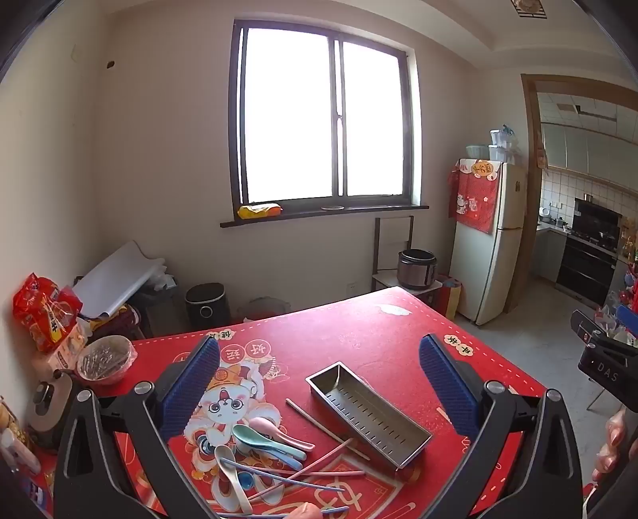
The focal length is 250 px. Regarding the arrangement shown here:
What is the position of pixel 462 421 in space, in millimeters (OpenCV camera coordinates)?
(54, 58, 66)

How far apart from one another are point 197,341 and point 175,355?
0.281 feet

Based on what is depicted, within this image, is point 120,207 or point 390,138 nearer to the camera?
point 120,207

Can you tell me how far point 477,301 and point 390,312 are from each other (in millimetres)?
1434

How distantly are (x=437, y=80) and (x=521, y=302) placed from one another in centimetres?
243.0

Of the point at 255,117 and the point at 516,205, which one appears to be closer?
the point at 255,117

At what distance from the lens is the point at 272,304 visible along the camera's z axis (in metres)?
1.502

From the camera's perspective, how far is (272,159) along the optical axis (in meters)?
1.410

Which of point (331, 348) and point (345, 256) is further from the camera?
point (345, 256)

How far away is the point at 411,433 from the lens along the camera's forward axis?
369mm

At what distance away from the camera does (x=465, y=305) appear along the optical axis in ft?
6.089

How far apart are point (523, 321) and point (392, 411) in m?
2.282

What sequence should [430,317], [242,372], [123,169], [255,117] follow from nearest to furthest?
[242,372]
[430,317]
[123,169]
[255,117]

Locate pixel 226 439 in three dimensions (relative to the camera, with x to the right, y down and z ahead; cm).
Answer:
(-17.9, 34.3, 37.3)

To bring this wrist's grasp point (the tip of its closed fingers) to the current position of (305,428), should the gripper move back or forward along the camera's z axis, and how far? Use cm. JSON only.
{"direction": "forward", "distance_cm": 28.2}

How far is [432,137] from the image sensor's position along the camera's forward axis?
5.448ft

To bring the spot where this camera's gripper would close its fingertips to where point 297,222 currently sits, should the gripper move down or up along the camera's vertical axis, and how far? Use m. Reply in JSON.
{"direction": "up", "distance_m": 0.292}

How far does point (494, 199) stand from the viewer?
142.4cm

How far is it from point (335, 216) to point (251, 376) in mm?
1200

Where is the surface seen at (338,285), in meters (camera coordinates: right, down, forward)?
(0.152, 0.138, 1.734)

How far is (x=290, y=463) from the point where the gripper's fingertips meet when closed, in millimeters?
364

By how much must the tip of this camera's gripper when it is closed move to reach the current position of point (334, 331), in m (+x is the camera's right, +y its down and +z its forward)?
(0.053, 0.162, 0.591)

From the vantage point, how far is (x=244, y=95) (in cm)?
115.8

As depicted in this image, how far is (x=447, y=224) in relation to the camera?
2007mm

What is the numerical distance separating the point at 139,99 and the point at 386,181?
5.977 feet

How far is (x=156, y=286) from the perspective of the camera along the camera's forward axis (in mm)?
1016

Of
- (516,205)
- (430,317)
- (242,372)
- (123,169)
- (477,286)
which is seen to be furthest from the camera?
(477,286)
